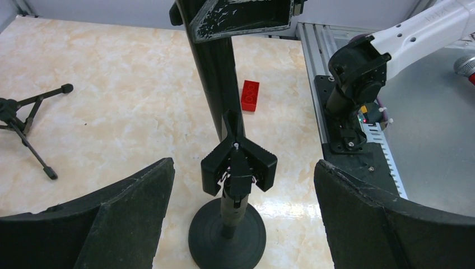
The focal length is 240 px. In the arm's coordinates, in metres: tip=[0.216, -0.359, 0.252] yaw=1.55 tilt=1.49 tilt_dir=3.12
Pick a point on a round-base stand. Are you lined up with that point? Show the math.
Round-base stand: pixel (218, 252)
Where the gripper would land if lowered vertically: (240, 173)
Gap right in the image ≈ -0.021 m
Gap up in the image ≈ -0.011 m
Image right, in the arm's axes = (cos(yaw), sin(yaw)) = (cos(1.55), sin(1.55)) = (0.021, 1.000)
Image up, in the arm's axes = (-sin(yaw), cos(yaw)) = (-1.000, 0.021)
Move = gap right × image right + gap up × image up = -0.021 × (0.021, 1.000) + (-0.011) × (-1.000, 0.021) = (0.011, -0.021) m
New position = tip + move = (0.216, -0.359) + (0.011, -0.021) = (0.227, -0.380) m
Length of the move = √(0.011² + (-0.021)²) = 0.024 m
Lined up (within 0.02 m)? 0.024 ≥ 0.02, so no
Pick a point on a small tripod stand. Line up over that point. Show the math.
Small tripod stand: pixel (18, 125)
Where the gripper would land if lowered vertically: (240, 173)
Gap right in the image ≈ -0.350 m
Gap up in the image ≈ 0.161 m
Image right, in the arm's axes = (cos(yaw), sin(yaw)) = (cos(1.55), sin(1.55)) = (0.021, 1.000)
Image up, in the arm's axes = (-sin(yaw), cos(yaw)) = (-1.000, 0.021)
Move = gap right × image right + gap up × image up = -0.350 × (0.021, 1.000) + 0.161 × (-1.000, 0.021) = (-0.168, -0.347) m
New position = tip + move = (0.216, -0.359) + (-0.168, -0.347) = (0.048, -0.706) m
Length of the move = √((-0.168)² + (-0.347)²) = 0.386 m
Lined up before the move (within 0.02 m)? 0.386 ≥ 0.02, so no
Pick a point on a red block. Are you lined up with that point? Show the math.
Red block: pixel (251, 85)
Where the gripper would land if lowered vertically: (240, 173)
Gap right in the image ≈ 0.028 m
Gap up in the image ≈ 0.296 m
Image right, in the arm's axes = (cos(yaw), sin(yaw)) = (cos(1.55), sin(1.55)) = (0.021, 1.000)
Image up, in the arm's axes = (-sin(yaw), cos(yaw)) = (-1.000, 0.021)
Move = gap right × image right + gap up × image up = 0.028 × (0.021, 1.000) + 0.296 × (-1.000, 0.021) = (-0.295, 0.034) m
New position = tip + move = (0.216, -0.359) + (-0.295, 0.034) = (-0.079, -0.325) m
Length of the move = √((-0.295)² + 0.034²) = 0.297 m
Lined up (within 0.02 m)? 0.297 ≥ 0.02, so no
